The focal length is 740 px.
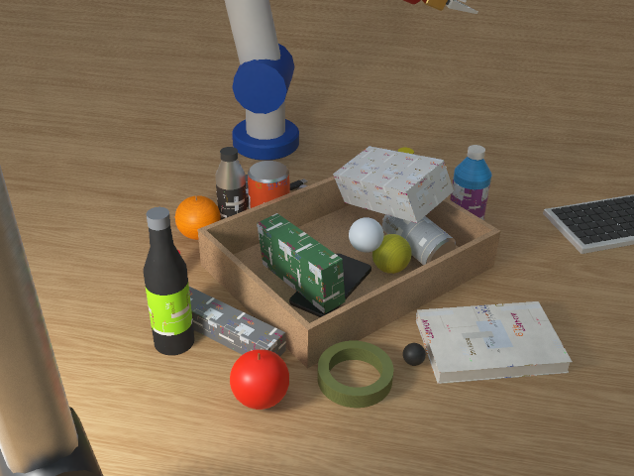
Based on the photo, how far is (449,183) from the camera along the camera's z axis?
4.059 ft

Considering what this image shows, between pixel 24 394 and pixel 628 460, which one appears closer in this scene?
pixel 24 394

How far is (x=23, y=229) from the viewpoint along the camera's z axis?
1.340 m

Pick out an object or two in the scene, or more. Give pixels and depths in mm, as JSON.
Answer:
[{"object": "book", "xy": [490, 342], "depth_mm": 1093}, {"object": "keyboard", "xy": [632, 219], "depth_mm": 1370}, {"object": "can", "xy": [421, 237], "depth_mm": 1234}]

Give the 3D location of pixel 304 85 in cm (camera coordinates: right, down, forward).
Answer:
(-3.1, -38.0, 185.9)

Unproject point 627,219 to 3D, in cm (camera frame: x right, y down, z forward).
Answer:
(57.0, -3.4, 137.0)

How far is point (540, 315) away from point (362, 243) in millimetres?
296

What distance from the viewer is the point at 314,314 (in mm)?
1161

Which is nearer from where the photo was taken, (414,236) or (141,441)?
(141,441)

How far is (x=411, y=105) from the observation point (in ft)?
5.834

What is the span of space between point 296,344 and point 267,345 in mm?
45

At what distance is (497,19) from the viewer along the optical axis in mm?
2272

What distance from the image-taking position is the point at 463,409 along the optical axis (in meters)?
1.019

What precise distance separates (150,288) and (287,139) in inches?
24.60

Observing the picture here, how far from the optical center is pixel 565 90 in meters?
1.861

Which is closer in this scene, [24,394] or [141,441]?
[24,394]

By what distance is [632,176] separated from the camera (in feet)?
5.021

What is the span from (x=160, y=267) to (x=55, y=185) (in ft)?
1.857
